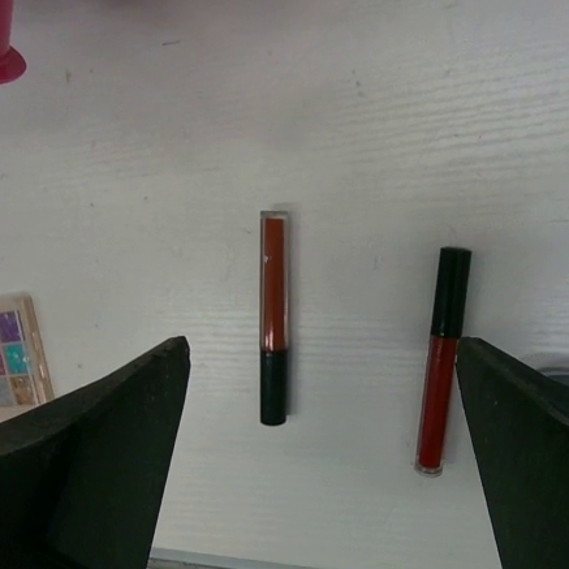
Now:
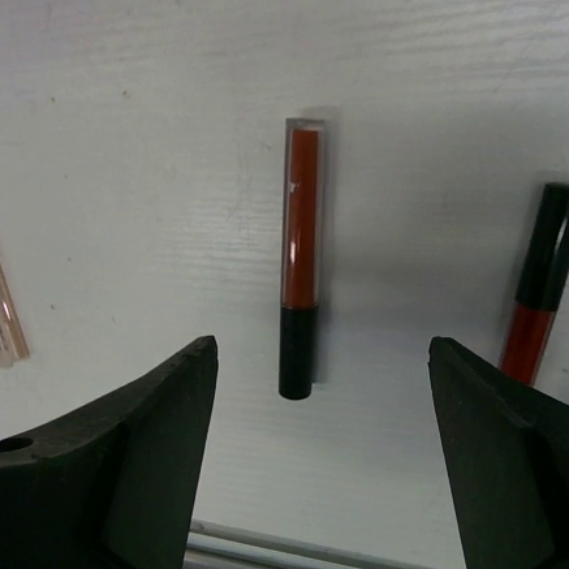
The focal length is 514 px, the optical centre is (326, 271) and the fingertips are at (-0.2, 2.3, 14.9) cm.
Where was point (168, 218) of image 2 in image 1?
[175, 288]
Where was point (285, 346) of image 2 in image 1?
[264, 382]
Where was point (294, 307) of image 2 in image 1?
[270, 350]
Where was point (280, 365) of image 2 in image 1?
[260, 398]
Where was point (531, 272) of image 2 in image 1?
[439, 311]
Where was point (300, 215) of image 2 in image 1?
[272, 279]
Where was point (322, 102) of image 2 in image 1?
[285, 199]
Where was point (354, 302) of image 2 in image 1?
[316, 346]
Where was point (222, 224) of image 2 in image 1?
[215, 291]
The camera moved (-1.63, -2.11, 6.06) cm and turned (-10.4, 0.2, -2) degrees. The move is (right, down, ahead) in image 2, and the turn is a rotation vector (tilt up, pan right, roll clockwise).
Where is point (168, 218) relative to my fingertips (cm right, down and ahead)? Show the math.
In image 1: (175, 288)
Lens distortion: small
Corrected for the turn = (175, 288) rotated by (10.4, -0.2, 2) degrees = (172, 189)
Shift in y = 189 - 218 = -29 px
Pixels from centre = 189 - 271 = -82 px
Depth = (focal length · move down - pixels from centre · move ahead) / shift = (514 · (-2.11) - (-82) · 6.06) / (-29) = (-1084.54 - (-496.92)) / (-29) = -587.62 / (-29) = 20.3 cm
Right of the camera = (x - centre x) · depth / focal length = (168 - 326) · 20.3 / 514 = -6.2 cm
Down from the camera = (y - centre y) · depth / focal length = (218 - 271) · 20.3 / 514 = -2.1 cm
Offset = (right, down, depth) - fingertips = (-6.2, -2.1, 20.3) - (-0.2, 2.3, 14.9) = (-6.0, -4.4, 5.4) cm
Would closing now pinch that exact spot? no
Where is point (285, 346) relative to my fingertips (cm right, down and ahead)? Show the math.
In image 1: (264, 382)
Lens distortion: small
Corrected for the turn = (264, 382) rotated by (10.4, -0.2, 2) degrees = (261, 285)
Shift in y = 285 - 346 = -61 px
Pixels from centre = 285 - 271 = 14 px
Depth = (focal length · move down - pixels from centre · move ahead) / shift = (514 · (-2.11) - 14 · 6.06) / (-61) = (-1084.54 - 84.84) / (-61) = -1169.38 / (-61) = 19.2 cm
Right of the camera = (x - centre x) · depth / focal length = (285 - 326) · 19.2 / 514 = -1.5 cm
Down from the camera = (y - centre y) · depth / focal length = (346 - 271) · 19.2 / 514 = 2.8 cm
Offset = (right, down, depth) - fingertips = (-1.5, 2.8, 19.2) - (-0.2, 2.3, 14.9) = (-1.3, 0.5, 4.3) cm
Would closing now pinch that exact spot? no
